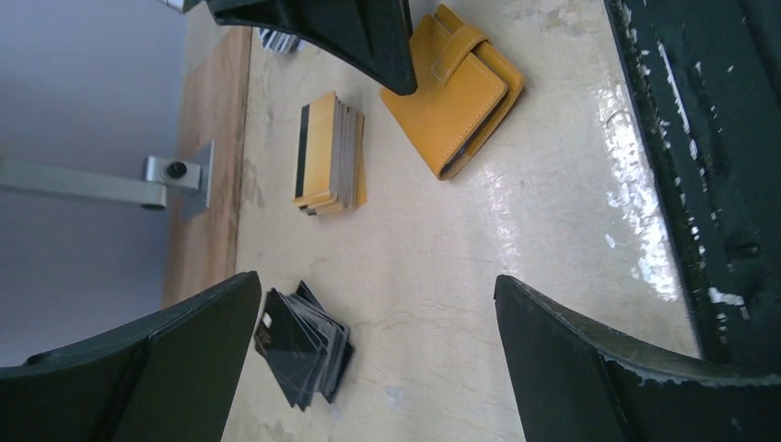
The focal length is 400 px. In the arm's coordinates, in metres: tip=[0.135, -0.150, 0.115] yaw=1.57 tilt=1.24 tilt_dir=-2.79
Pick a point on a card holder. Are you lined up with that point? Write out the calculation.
Card holder: pixel (448, 117)
Spot straight below the gripper: (514, 301)
Offset right in the image ~ -0.026 m
Offset up in the image ~ 0.115 m
Image right, in the arm's axes = (cos(yaw), sin(yaw)) = (cos(1.57), sin(1.57)) = (0.001, 1.000)
Image up, in the arm's axes = (-sin(yaw), cos(yaw)) = (-1.000, 0.001)
Move = offset right * image right + offset up * image up = -0.026 * (0.001, 1.000) + 0.115 * (-1.000, 0.001) = (-0.115, -0.026) m
New position = tip + move = (0.135, -0.150) + (-0.115, -0.026) = (0.020, -0.176) m
Length of the move = sqrt((-0.115)**2 + (-0.026)**2) = 0.118 m
Lined up (within 0.02 m)? 0.118 >= 0.02, so no
